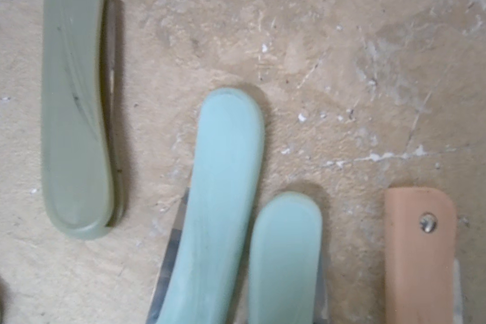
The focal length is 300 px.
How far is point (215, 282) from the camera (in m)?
0.094
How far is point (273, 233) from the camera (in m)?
0.093
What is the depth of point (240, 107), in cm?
9.9
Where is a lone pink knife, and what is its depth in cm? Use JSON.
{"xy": [423, 316], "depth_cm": 9.2}
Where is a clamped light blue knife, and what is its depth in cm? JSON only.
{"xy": [283, 275], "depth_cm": 9.2}
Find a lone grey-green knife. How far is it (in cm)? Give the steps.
Pixel: (76, 97)
Edges: (41, 89), (101, 87)
Span in the image = sqrt((101 - 41)^2 + (89 - 87)^2) = 60 px
Physical span ≈ 1.9 cm
Distance from the camera = focal length * physical span / span in the image = 300 * 1.9 / 60 = 9.5 cm
